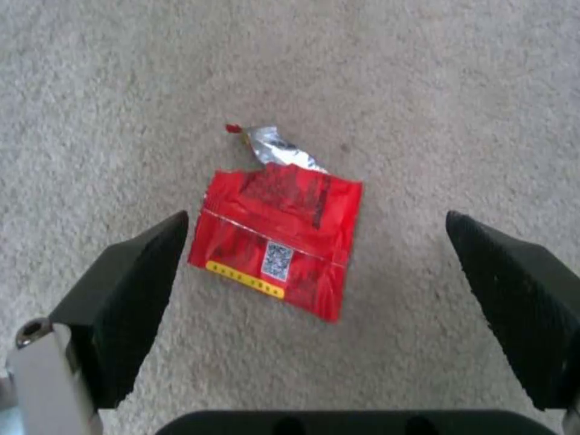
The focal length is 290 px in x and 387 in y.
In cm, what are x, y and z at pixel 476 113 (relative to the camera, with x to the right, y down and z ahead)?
(10.4, -4.3, 16.0)

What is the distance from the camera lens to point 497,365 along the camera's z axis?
0.463ft

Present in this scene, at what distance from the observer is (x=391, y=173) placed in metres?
0.15

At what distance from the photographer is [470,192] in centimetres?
15.3

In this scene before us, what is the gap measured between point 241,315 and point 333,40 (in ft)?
0.40

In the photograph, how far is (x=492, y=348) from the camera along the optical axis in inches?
5.59

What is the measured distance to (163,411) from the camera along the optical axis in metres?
0.14

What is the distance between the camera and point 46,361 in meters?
0.06

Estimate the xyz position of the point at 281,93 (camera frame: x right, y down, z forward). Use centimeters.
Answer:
(-0.4, -5.0, 16.0)

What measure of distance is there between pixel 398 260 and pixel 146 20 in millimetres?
168

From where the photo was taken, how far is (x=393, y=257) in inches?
5.82

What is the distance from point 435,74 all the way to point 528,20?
65 millimetres

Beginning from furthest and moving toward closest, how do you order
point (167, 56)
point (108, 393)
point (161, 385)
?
point (167, 56) → point (161, 385) → point (108, 393)

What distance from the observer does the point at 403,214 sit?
0.15 m

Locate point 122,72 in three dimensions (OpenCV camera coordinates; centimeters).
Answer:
(-9.0, -5.9, 16.0)

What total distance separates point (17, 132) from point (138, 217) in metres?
0.07

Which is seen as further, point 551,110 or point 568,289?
point 551,110

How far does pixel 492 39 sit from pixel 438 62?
35 mm

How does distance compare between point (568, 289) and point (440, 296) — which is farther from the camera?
point (440, 296)

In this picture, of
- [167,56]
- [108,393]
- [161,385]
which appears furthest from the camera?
[167,56]

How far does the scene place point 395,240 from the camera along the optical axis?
0.489 feet

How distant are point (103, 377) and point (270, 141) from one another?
0.350ft

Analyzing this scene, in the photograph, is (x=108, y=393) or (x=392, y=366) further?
(x=392, y=366)
